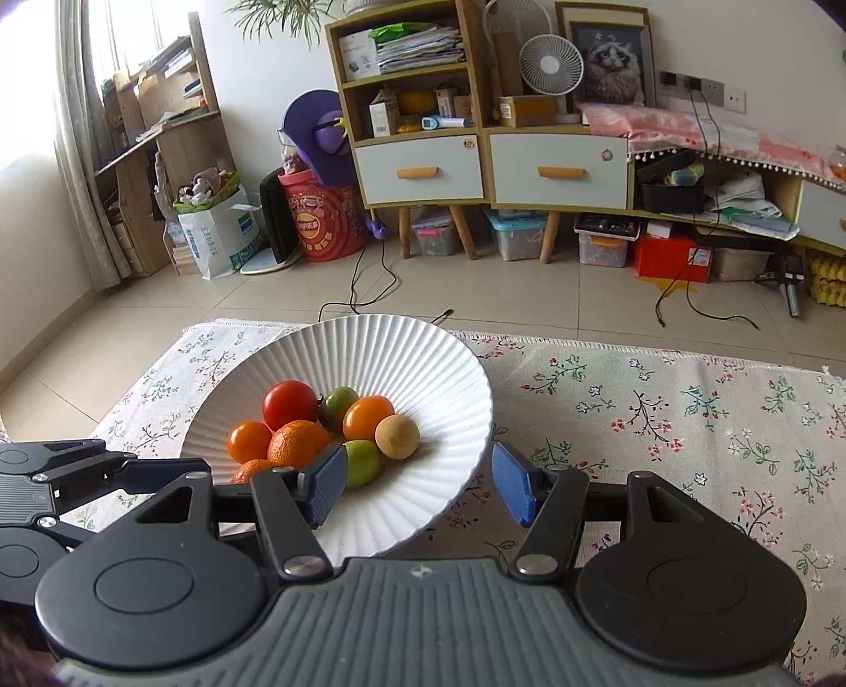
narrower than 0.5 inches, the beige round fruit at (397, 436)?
nope

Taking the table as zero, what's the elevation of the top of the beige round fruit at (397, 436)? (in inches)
1.6 inches

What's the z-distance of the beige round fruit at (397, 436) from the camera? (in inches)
8.5 inches

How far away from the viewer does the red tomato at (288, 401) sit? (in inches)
9.6 inches

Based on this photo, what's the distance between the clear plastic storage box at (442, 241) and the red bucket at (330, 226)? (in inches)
15.4 inches

